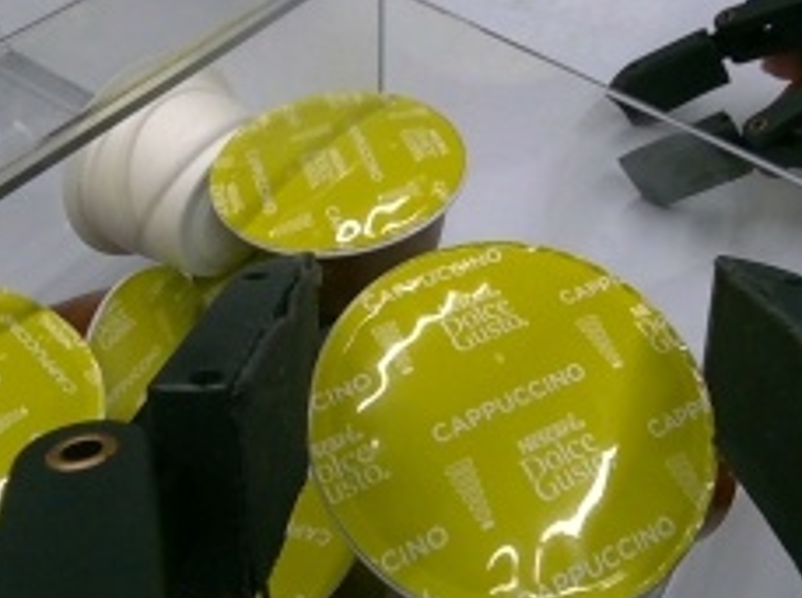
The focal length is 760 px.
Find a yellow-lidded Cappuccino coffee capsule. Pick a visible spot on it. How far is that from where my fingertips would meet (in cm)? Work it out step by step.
Where the fingertips would meet: at (502, 320), depth ≈ 11.4 cm
Yellow-lidded Cappuccino coffee capsule: at (513, 452), depth ≈ 8.0 cm
Forward = object depth − fingertip depth = 8.0 − 11.4 = -3.4 cm
Right of the fingertips ≈ -0.2 cm
Down from the fingertips ≈ 1.2 cm
Total distance = √(forward² + right² + down²) = √((-3.4)² + (-0.2)² + 1.2²) = 3.6 cm
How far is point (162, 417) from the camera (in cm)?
6.9
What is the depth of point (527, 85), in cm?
16.8
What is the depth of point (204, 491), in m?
0.070
